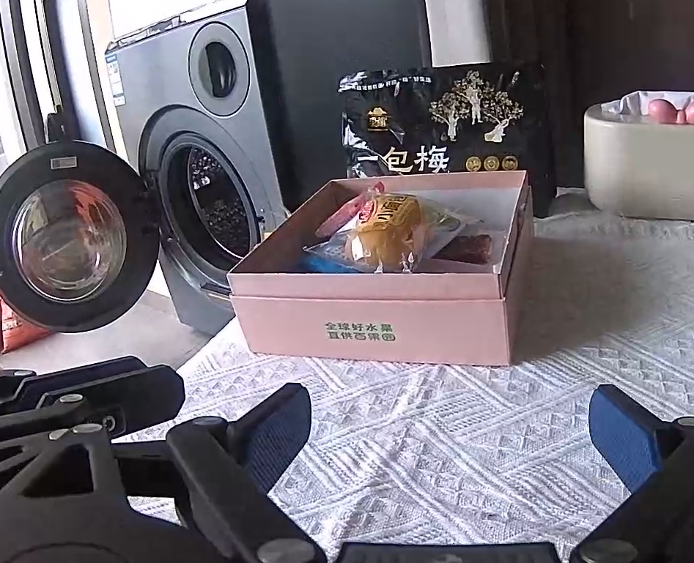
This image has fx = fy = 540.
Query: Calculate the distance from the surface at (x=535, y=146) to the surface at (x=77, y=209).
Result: about 117 centimeters
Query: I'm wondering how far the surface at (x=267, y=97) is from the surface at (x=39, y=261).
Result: about 78 centimeters
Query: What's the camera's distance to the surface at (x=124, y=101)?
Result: about 124 centimeters
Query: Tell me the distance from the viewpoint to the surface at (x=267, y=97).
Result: about 94 centimeters
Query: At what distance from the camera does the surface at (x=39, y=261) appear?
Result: about 126 centimeters
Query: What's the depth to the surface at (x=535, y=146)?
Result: about 51 centimeters
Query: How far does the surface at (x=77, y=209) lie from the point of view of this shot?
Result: about 128 centimeters
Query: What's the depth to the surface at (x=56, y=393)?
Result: about 15 centimeters
